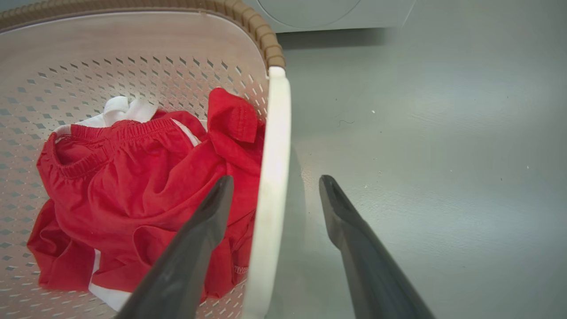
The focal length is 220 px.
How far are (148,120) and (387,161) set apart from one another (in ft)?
0.855

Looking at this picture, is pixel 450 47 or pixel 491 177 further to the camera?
pixel 450 47

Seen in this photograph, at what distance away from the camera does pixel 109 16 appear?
144mm

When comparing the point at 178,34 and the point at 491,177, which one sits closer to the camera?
the point at 178,34

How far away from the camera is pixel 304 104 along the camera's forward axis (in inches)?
10.29

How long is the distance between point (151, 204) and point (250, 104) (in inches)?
4.60

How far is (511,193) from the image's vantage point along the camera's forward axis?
21.5cm

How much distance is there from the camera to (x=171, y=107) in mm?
233

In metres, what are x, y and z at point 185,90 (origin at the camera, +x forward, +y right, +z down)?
(0.206, -0.094, -0.083)

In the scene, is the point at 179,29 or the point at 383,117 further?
the point at 383,117

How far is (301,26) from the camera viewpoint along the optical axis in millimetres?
250

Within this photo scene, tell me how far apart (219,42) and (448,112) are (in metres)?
0.248

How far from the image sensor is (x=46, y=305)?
16.6 centimetres

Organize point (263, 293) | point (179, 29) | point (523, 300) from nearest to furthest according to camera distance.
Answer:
point (263, 293) → point (179, 29) → point (523, 300)

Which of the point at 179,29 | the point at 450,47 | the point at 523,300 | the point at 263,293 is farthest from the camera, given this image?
the point at 450,47

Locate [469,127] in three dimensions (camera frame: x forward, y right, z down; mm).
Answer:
(234, 204, -56)

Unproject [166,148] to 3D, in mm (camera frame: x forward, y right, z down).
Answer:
(201, -109, -27)

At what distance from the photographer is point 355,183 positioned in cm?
23.6

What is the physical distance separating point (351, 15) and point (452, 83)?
14.0 cm

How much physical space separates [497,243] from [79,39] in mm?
418

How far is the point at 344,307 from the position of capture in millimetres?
213

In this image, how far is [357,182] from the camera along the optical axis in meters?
0.236

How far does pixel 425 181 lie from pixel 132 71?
30.7 centimetres
